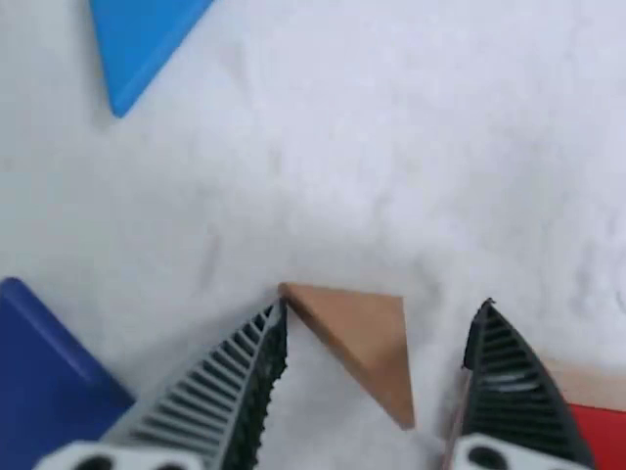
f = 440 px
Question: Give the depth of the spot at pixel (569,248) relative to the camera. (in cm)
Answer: Roughly 13.7 cm.

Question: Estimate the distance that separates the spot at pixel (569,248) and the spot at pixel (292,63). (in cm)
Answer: Roughly 10.0 cm.

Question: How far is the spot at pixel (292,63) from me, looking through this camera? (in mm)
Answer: Roughly 113 mm.

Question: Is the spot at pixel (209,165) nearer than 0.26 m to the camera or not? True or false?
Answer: True.

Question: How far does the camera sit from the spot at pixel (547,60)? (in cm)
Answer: Roughly 12.8 cm.

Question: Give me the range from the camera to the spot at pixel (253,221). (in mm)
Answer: Roughly 116 mm.

